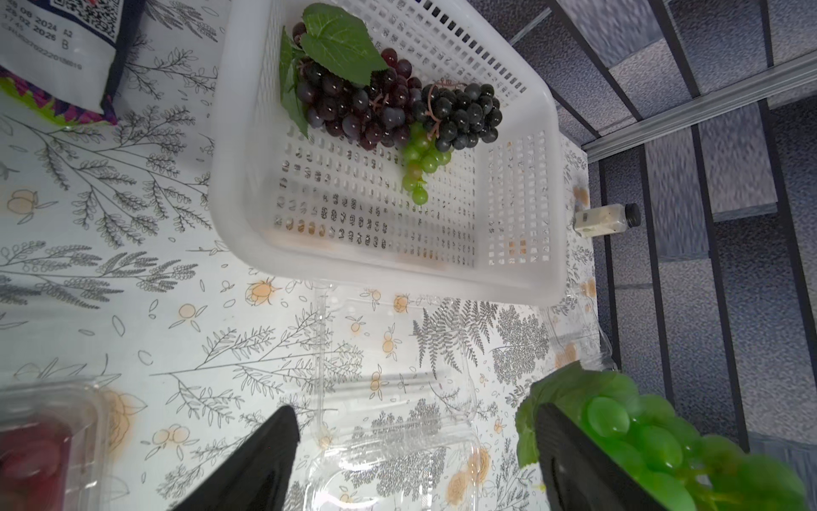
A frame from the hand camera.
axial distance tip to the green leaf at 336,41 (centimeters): 22.3
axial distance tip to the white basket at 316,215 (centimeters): 19.1
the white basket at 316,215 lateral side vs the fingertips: left
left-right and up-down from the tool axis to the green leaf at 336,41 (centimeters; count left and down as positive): 6.3, -12.7
